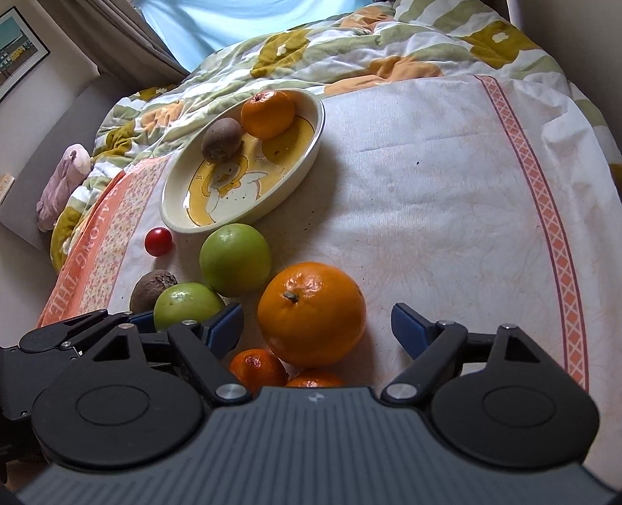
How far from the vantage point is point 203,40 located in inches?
50.77

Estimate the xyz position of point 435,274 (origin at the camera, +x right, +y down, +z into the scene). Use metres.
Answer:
(0.077, 0.023, 0.172)

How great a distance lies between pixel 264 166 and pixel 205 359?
0.24m

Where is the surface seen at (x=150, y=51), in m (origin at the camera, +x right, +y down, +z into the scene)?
(-0.920, -1.048, 1.177)

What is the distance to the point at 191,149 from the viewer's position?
0.33 meters

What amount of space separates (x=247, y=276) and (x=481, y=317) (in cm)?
15.3

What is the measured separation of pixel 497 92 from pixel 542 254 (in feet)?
0.57

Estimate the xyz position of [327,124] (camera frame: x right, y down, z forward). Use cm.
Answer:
(1.4, -12.2, 29.4)

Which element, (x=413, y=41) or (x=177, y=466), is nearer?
(x=177, y=466)

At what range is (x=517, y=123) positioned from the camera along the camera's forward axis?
0.20 metres

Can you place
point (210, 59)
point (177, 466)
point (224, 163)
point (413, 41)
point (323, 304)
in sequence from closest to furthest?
point (177, 466)
point (323, 304)
point (224, 163)
point (413, 41)
point (210, 59)

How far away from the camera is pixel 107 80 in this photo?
4.035 feet

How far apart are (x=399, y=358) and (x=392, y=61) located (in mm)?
711

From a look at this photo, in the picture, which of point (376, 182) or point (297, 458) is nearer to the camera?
point (297, 458)

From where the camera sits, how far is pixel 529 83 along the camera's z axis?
0.20m

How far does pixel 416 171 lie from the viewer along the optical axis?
21.8 cm

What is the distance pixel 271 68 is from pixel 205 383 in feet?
3.21

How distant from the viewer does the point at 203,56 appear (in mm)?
1381

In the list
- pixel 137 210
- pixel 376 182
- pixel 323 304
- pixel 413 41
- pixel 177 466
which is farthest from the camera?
pixel 413 41

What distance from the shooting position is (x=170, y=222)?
25.7 cm

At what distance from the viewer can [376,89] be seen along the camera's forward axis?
0.30 meters

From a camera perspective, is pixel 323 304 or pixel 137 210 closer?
pixel 323 304

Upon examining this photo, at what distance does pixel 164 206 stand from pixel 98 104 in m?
1.57
